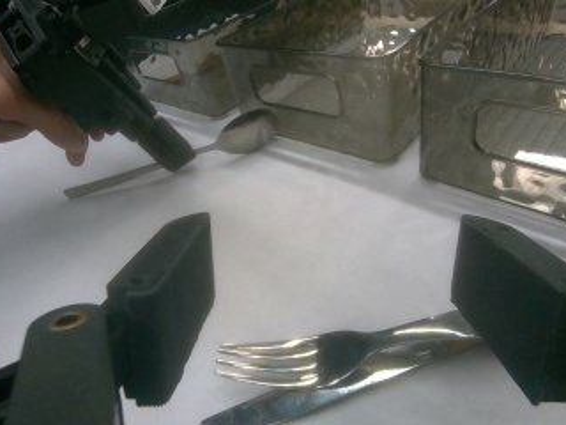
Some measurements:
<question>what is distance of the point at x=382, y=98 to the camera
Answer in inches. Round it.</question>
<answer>~9 in</answer>
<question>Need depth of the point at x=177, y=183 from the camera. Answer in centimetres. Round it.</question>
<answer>~30 cm</answer>
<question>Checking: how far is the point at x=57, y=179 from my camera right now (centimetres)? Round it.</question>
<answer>~35 cm</answer>
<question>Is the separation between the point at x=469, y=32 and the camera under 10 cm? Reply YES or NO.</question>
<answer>NO</answer>
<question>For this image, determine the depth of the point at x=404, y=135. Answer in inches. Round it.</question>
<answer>~10 in</answer>
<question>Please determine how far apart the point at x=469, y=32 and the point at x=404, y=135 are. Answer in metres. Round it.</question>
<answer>~0.08 m</answer>
